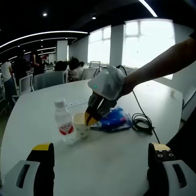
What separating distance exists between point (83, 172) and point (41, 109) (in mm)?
489

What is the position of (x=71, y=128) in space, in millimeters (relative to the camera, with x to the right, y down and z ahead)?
(-89, 97, 262)

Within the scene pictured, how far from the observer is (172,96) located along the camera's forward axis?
0.685m

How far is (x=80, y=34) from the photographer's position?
13.824 feet

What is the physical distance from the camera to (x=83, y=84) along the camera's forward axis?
917mm

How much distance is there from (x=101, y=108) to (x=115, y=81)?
0.343 ft

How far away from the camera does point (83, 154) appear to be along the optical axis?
0.254 metres

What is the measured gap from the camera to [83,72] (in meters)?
1.544

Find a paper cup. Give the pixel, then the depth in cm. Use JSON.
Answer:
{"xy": [80, 124], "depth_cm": 28.9}

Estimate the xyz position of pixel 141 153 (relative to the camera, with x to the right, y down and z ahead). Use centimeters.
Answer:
(15.3, 19.7, 23.4)

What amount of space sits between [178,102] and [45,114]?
1111 mm

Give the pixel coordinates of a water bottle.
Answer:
(64, 122)

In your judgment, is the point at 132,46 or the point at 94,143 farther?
the point at 132,46

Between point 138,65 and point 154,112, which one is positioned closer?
point 154,112

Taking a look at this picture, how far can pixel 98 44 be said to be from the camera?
141.19 inches

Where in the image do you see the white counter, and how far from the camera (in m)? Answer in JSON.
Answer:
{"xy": [113, 163], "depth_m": 0.219}

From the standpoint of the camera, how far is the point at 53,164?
0.230 feet

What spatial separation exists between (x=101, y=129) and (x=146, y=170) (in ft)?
0.812

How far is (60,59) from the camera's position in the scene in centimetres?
464.1

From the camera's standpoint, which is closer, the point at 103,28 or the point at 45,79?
the point at 45,79
